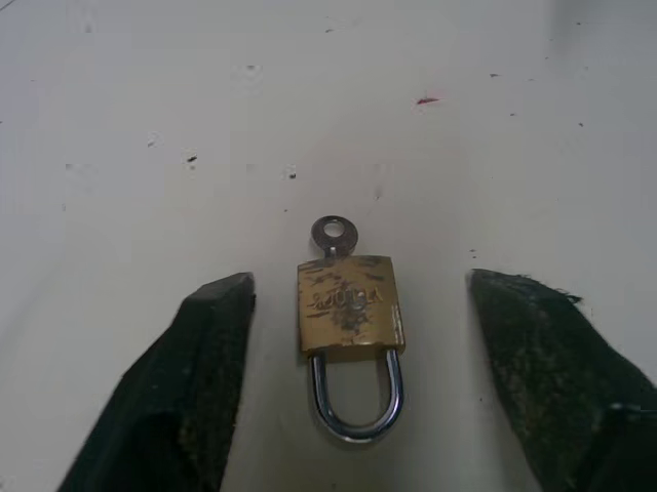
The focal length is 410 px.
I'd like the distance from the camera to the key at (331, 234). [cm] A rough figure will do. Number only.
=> 11
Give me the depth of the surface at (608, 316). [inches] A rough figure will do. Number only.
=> 4
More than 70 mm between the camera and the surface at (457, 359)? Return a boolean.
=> True
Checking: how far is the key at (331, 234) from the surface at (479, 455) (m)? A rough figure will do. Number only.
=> 0.06
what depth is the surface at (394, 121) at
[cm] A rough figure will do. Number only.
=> 14
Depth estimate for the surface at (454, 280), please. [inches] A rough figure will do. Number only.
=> 4
